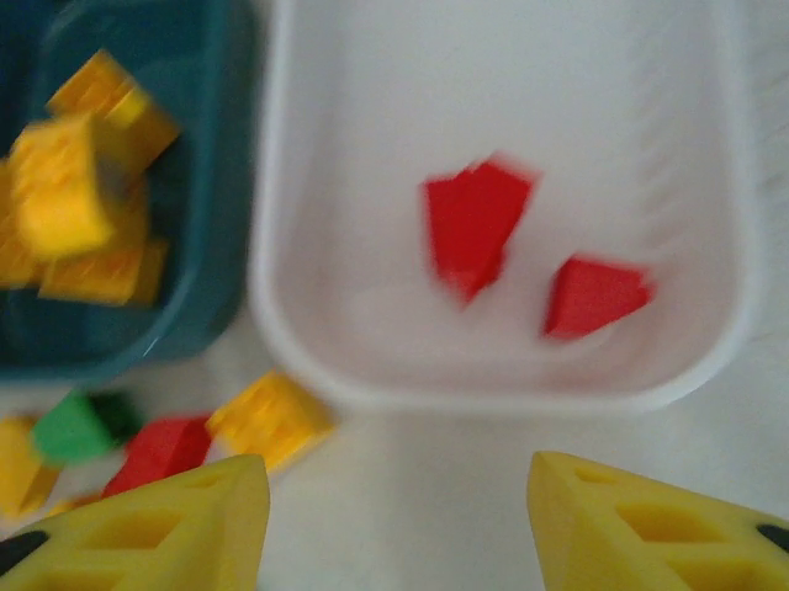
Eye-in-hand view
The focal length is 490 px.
If you swept your gaze across the photo from one side edge to the other, which edge, right or left, should you start from to reach the yellow brick near (102, 89) as early as possible?
left

In this photo, which edge of the red lego near (596, 292) faces toward the green block near (89, 424): right or left?
left

Suppose someone nudged the yellow brick near (102, 89) farther from the gripper. In the camera's view, would it shift left or right?
left

A point further along the ray from the red lego near (596, 292) past the green block near (89, 424) lies on which side of the green block near (89, 424), left or right?
left

